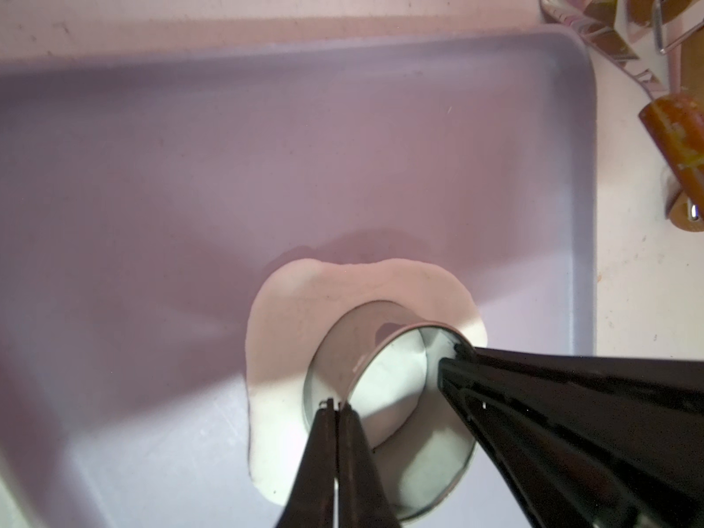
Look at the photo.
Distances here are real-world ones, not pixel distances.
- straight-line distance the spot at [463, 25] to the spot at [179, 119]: 0.124m.
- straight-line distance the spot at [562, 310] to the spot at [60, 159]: 0.257m.
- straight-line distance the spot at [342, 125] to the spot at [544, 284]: 0.155m.
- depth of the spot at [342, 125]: 0.112m.
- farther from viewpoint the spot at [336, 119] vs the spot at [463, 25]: The spot at [463, 25].
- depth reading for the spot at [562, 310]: 0.202m.
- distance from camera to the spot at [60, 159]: 0.076m.
